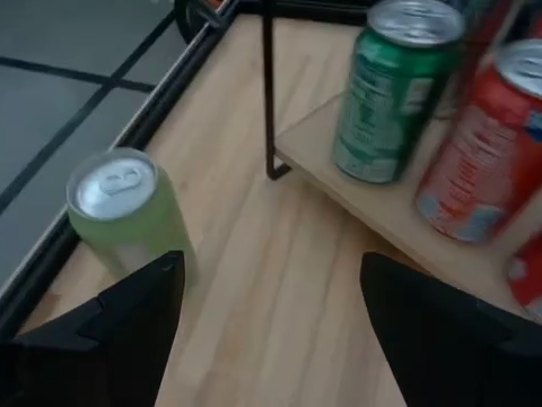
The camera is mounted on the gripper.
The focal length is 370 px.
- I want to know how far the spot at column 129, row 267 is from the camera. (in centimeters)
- 23.8 cm
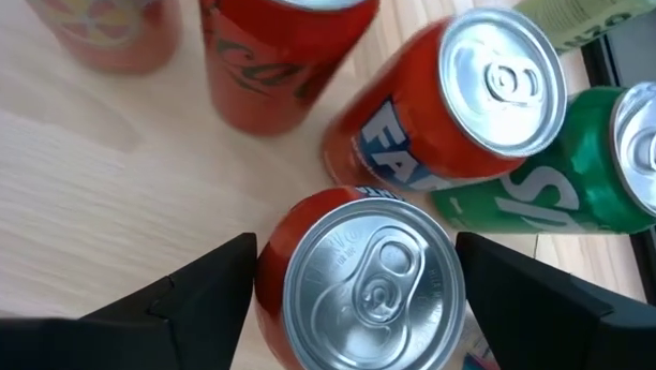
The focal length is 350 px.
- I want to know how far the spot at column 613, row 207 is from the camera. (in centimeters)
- 13.7 cm
